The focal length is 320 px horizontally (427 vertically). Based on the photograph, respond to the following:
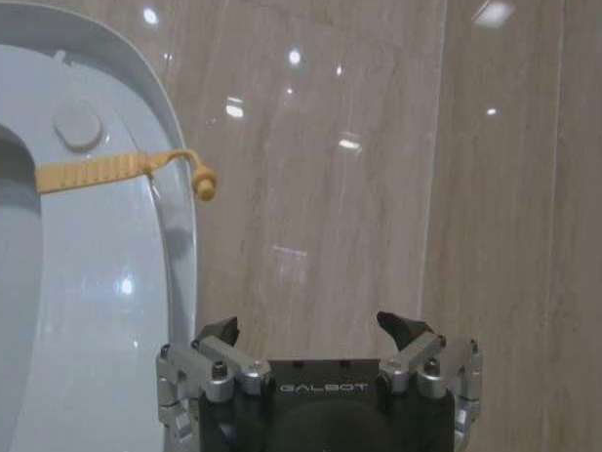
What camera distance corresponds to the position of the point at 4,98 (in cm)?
24.2

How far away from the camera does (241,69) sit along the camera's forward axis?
0.56 metres

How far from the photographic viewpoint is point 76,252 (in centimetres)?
20.2

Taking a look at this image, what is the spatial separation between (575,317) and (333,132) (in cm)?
38.0

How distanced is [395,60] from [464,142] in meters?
0.17

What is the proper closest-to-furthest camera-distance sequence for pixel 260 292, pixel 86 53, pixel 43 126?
pixel 43 126 → pixel 86 53 → pixel 260 292

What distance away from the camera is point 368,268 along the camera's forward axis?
20.55 inches

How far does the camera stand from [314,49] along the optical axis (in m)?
0.58

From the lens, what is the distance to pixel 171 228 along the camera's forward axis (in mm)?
225

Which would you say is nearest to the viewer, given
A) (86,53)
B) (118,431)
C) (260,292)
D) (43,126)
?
(118,431)

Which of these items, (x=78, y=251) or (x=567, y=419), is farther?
(x=567, y=419)

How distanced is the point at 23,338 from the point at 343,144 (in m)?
0.46

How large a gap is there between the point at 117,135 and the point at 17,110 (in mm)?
76

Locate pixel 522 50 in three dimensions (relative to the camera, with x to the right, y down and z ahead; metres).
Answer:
(0.292, -0.174, 0.418)

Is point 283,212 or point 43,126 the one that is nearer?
point 43,126

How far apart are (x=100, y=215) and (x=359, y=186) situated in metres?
0.41

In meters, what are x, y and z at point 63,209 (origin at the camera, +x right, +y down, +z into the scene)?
(-0.157, -0.008, 0.211)

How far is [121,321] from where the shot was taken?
0.19 meters

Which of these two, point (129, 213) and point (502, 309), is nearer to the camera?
point (129, 213)

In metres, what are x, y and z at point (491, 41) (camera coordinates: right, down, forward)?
(0.297, -0.216, 0.495)

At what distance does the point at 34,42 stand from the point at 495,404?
552 millimetres

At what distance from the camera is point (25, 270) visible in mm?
241

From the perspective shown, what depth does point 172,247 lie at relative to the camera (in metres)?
0.22
